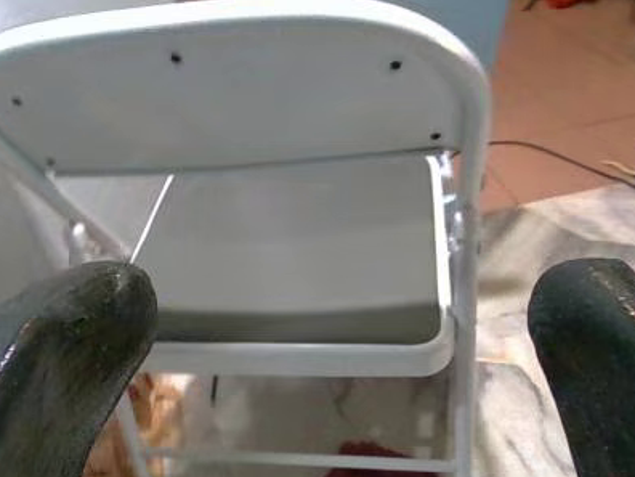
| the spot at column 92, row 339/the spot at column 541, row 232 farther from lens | The spot at column 541, row 232. |
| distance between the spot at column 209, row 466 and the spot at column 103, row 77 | 697 millimetres. |
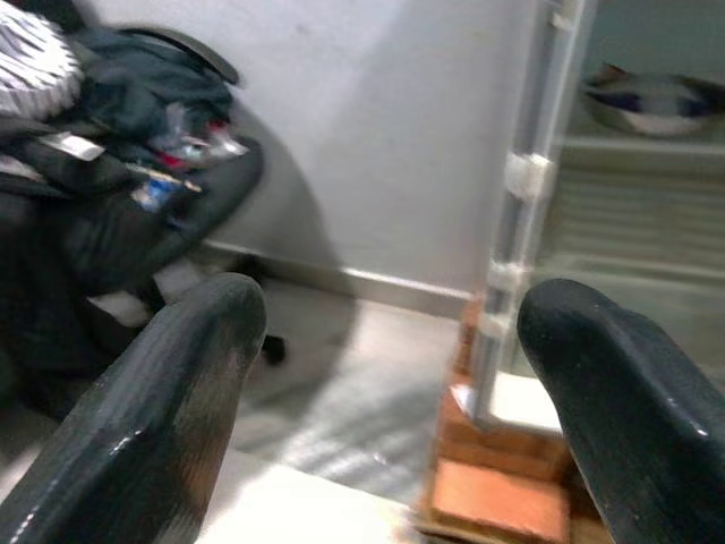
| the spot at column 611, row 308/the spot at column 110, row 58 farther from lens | The spot at column 110, row 58. |
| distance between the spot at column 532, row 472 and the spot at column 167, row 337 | 820 millimetres. |
